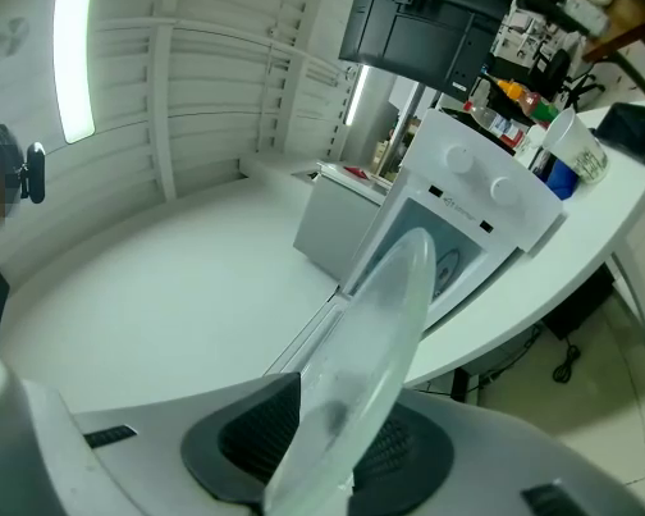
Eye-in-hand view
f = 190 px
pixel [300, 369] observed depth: 1 foot
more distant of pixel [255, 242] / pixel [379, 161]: pixel [379, 161]
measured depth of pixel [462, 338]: 1 foot
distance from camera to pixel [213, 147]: 6 feet
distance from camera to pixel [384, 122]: 10 feet
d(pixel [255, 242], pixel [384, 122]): 11 feet
